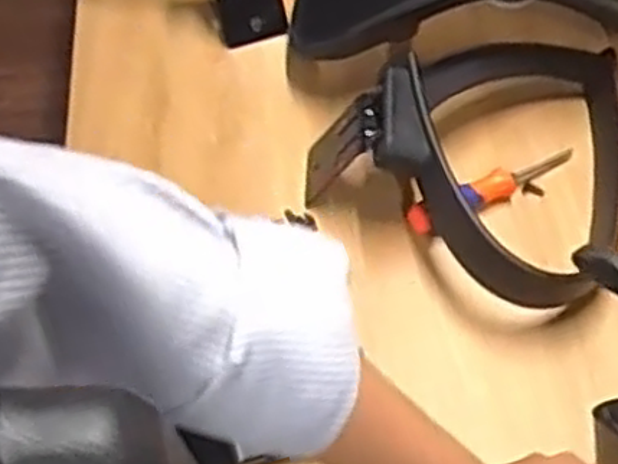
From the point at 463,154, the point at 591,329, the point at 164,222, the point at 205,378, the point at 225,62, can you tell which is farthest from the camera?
the point at 225,62

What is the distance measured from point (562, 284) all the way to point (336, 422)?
423 mm

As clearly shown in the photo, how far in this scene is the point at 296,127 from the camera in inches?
40.13

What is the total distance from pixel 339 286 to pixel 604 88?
2.161ft

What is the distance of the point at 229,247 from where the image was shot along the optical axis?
40.0 cm

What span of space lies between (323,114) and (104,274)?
2.262 ft

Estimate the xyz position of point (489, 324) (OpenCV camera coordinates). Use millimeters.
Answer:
(160, 83, 832)

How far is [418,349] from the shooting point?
34.00 inches

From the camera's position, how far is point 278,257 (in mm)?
404

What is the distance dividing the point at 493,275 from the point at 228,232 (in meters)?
0.45

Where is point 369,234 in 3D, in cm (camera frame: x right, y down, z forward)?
(5.7, 0.2, 87.7)

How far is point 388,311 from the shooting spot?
0.87 meters

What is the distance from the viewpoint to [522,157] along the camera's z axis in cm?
90.9

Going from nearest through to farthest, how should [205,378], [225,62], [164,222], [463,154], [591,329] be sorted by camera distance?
[205,378], [164,222], [591,329], [463,154], [225,62]

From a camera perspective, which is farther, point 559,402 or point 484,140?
point 484,140

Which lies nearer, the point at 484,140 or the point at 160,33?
the point at 484,140

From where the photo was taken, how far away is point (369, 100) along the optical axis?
858mm

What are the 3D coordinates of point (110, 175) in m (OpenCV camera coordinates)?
(-0.087, -0.025, 0.404)

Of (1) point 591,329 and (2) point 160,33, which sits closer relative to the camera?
(1) point 591,329

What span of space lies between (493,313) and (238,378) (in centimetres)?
50.4

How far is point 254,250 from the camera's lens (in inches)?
15.85

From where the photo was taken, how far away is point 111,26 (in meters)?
1.15

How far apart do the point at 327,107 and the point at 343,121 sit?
0.12 m
